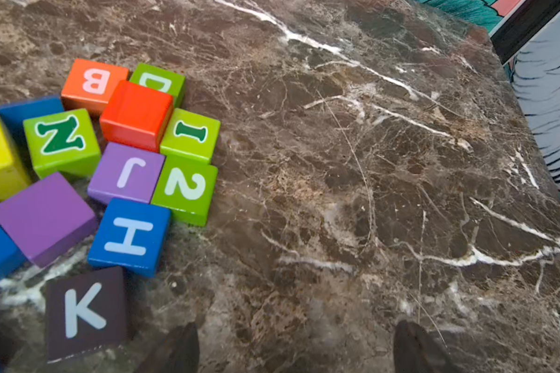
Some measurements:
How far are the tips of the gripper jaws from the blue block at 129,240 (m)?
0.096 metres.
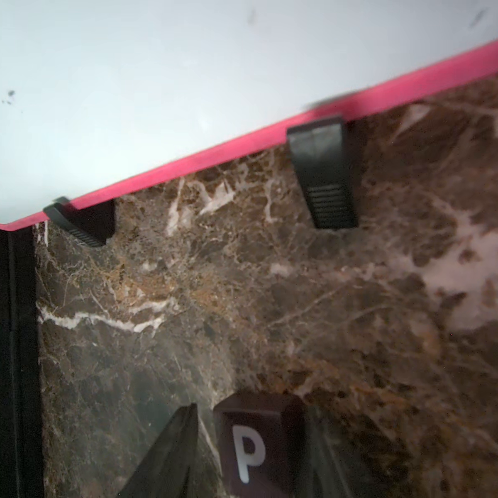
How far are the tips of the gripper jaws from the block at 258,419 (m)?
0.004 metres.
